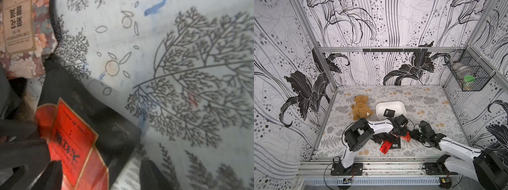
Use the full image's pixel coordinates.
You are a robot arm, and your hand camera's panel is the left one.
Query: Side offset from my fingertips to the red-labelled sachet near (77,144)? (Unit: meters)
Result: It's 0.016 meters to the left.
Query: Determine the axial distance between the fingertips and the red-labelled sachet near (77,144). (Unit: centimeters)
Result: 2.0 centimeters.
